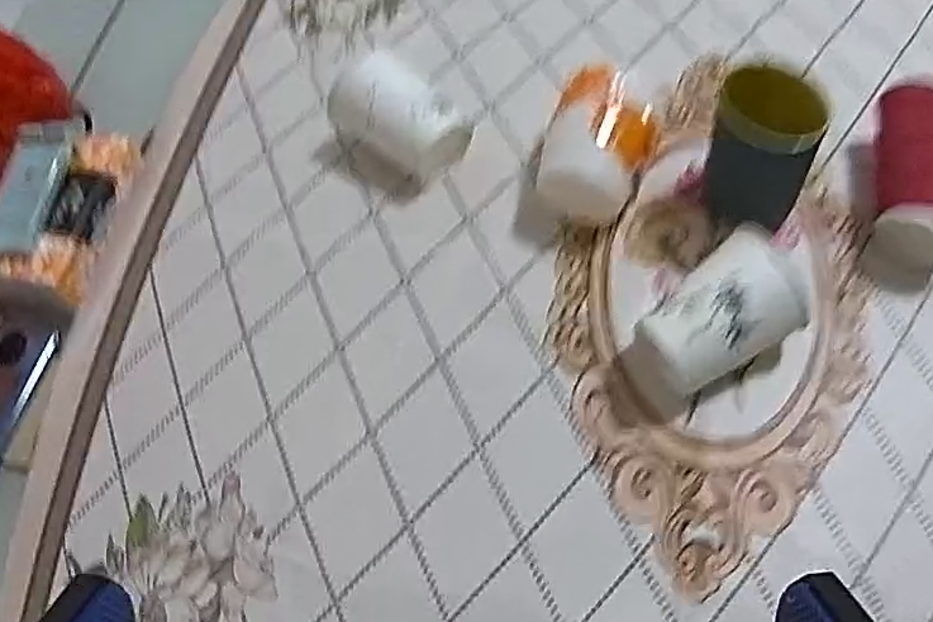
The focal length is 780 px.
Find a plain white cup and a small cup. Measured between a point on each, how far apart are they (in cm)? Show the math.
Plain white cup: at (747, 298), depth ≈ 41.8 cm
Small cup: at (381, 104), depth ≈ 52.0 cm
Difference across the image ≈ 25.8 cm
Depth difference = 52.0 − 41.8 = 10.2 cm
Total distance = √(difference across the image² + depth difference²) = √(25.8² + 10.2²) = 27.7 cm
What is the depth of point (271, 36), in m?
0.655
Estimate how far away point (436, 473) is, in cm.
46.6
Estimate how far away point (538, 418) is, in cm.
47.2
